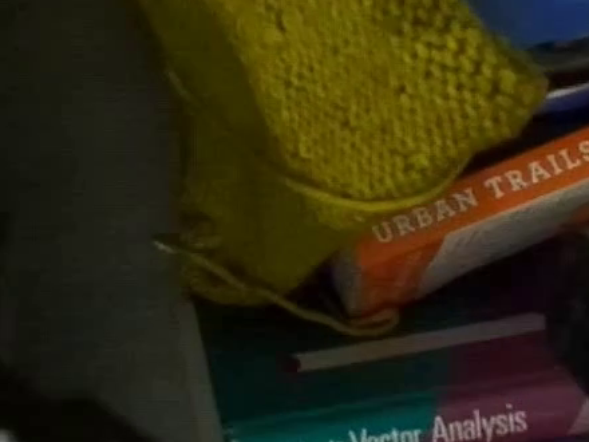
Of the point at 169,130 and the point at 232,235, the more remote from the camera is the point at 169,130.
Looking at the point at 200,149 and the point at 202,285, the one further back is the point at 202,285.
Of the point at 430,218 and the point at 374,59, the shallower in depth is the point at 374,59.
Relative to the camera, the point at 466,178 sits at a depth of 297 mm.
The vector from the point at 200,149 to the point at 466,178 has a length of 91 mm.
